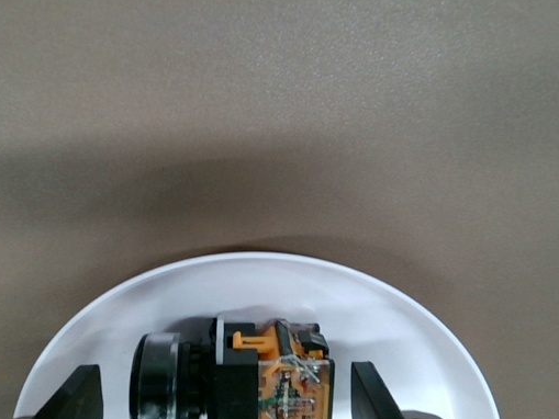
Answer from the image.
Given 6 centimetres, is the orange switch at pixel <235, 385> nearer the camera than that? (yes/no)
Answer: No.
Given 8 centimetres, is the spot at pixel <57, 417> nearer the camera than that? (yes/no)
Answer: No.
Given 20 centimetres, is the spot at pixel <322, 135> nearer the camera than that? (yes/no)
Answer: Yes.
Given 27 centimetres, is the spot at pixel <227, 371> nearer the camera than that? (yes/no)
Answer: Yes.
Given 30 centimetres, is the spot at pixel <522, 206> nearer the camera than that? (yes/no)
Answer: Yes.
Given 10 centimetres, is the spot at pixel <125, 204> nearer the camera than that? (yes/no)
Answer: No.
